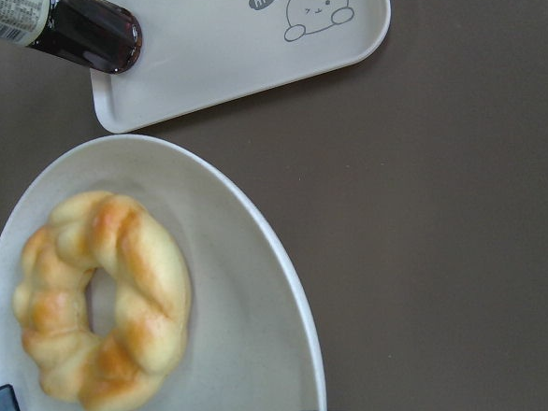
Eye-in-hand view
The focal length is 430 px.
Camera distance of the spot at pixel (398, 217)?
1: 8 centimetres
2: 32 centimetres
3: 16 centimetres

2: 32 centimetres

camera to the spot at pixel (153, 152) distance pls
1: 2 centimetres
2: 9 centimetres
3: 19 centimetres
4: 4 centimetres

3: 19 centimetres

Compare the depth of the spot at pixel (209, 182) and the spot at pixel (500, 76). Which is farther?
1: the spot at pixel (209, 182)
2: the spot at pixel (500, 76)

2: the spot at pixel (500, 76)

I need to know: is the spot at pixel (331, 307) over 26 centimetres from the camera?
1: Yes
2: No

1: Yes

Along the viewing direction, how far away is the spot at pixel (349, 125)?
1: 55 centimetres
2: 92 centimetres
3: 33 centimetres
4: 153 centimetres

3: 33 centimetres

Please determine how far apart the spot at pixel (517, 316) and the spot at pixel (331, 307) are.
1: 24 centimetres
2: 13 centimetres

2: 13 centimetres

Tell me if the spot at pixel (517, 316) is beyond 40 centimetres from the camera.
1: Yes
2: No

2: No

